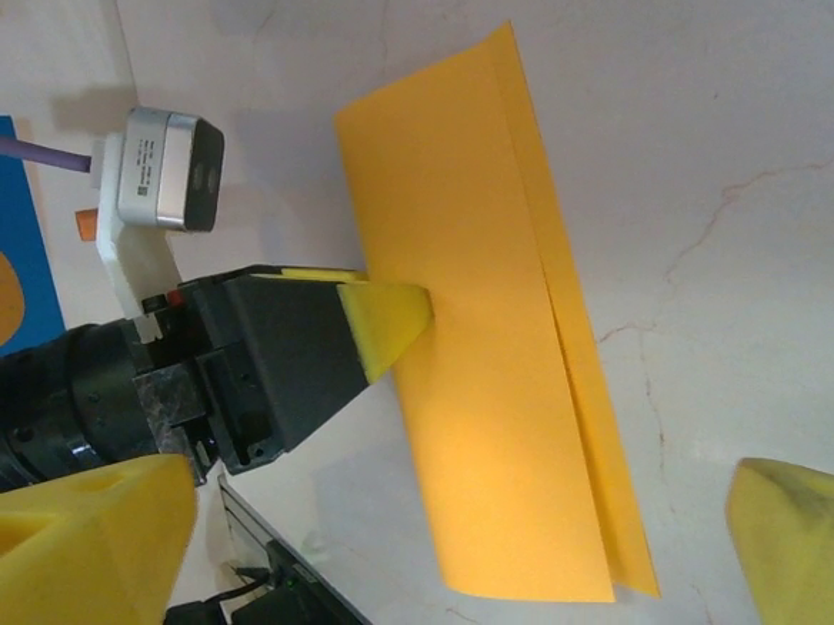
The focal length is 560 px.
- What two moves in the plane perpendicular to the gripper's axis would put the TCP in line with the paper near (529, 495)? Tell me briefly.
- You'd move 3 cm to the right and 10 cm down.
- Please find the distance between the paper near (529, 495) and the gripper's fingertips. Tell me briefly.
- Roughly 14 cm.
